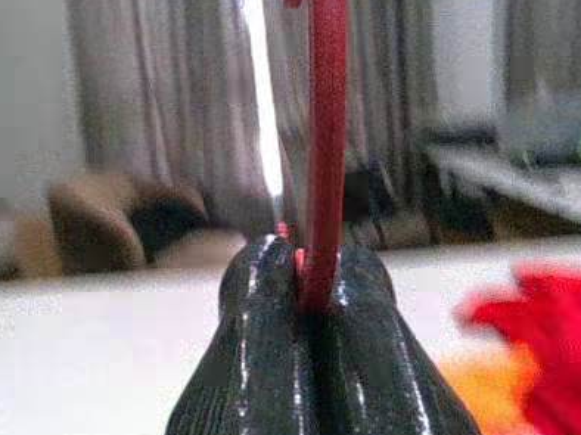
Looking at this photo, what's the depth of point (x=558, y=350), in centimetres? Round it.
31 cm
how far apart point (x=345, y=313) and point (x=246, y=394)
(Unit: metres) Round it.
0.02 m
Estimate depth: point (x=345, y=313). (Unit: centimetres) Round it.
8 cm
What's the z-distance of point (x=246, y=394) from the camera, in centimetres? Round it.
6 cm
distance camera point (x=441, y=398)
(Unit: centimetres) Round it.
7 cm
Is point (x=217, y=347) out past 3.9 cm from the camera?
yes
